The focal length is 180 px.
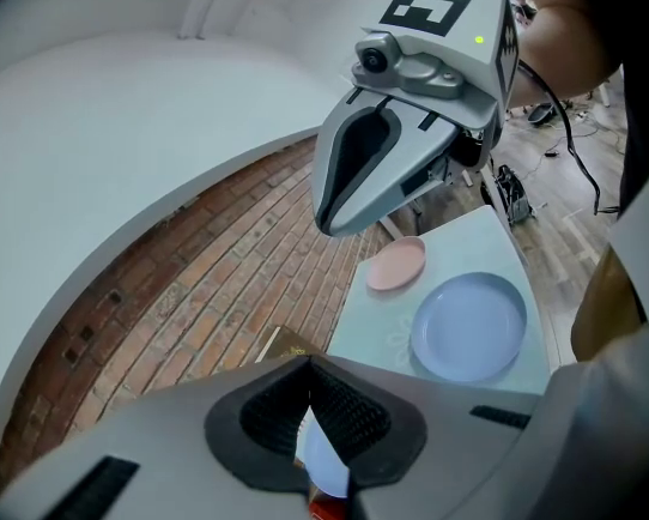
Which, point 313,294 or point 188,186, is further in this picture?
point 313,294

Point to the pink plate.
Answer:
(396, 262)

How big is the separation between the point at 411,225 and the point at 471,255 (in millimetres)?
1644

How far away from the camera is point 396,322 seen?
52.1 cm

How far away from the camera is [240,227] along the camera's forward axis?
624 millimetres

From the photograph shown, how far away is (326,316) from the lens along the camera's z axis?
0.731m

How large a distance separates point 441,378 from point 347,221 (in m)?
0.409

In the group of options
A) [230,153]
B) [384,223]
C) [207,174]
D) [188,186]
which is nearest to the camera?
[188,186]

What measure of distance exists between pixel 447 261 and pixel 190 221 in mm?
840

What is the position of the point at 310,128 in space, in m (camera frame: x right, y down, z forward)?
(-0.073, -0.837, 1.024)

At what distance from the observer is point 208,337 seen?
1.408 ft

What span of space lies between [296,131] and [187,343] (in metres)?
1.081

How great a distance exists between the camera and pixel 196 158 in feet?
1.467

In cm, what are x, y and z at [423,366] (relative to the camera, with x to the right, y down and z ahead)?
(23.7, 24.5, 36.6)

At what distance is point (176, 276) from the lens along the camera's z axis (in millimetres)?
429

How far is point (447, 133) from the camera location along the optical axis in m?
0.080

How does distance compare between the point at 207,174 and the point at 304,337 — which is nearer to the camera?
the point at 207,174

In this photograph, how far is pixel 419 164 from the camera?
8.9cm
